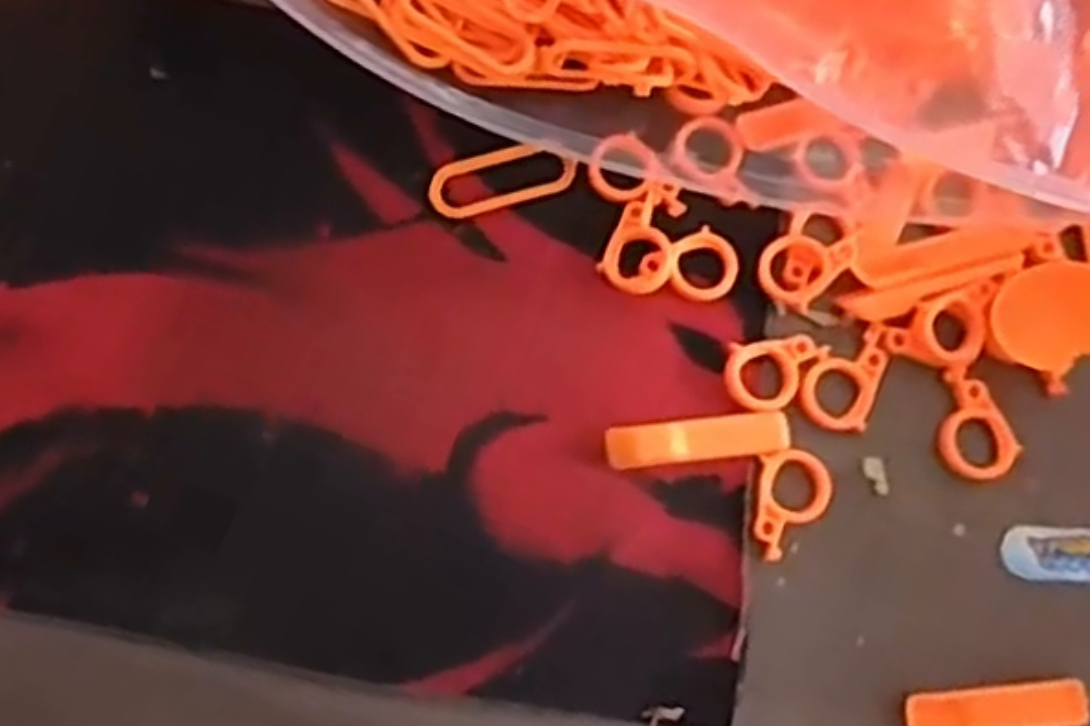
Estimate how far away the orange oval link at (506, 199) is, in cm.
41.7
